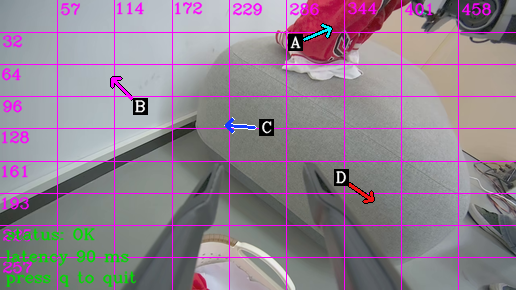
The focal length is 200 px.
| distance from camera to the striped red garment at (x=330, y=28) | 306 mm |
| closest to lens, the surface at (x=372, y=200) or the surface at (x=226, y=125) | The surface at (x=372, y=200) |
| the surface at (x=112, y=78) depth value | 352 mm |
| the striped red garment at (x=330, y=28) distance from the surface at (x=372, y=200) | 285 mm |
